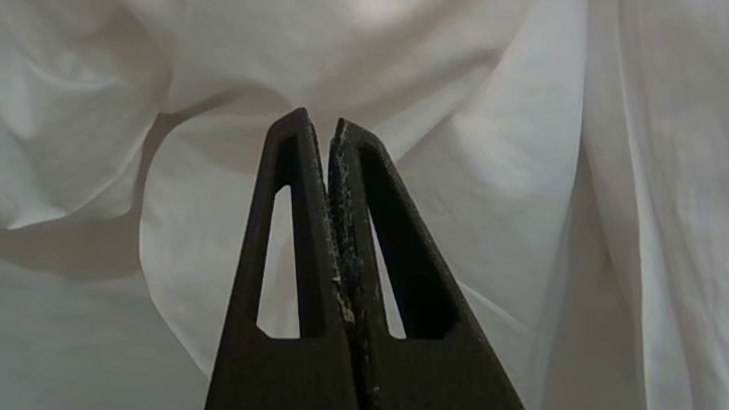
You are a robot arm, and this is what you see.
(1) Not the pixel distance, the real one: how far is point (508, 263) from point (176, 84) in centimetres? Just the number.
Solution: 11.3
(2) Where along the depth axis is point (222, 233), counting from the camera in centimetres? Just the number.
Solution: 18.7
(3) Along the viewing direction, how far away is point (653, 184) in centimetres? Just the number.
Solution: 16.2
(4) From the viewpoint of this shot, is point (211, 37) under 8 centimetres away? Answer yes or no.
Solution: No.
(5) ok so point (180, 290) and point (417, 282), which one is further away from the camera in this shot
Solution: point (180, 290)
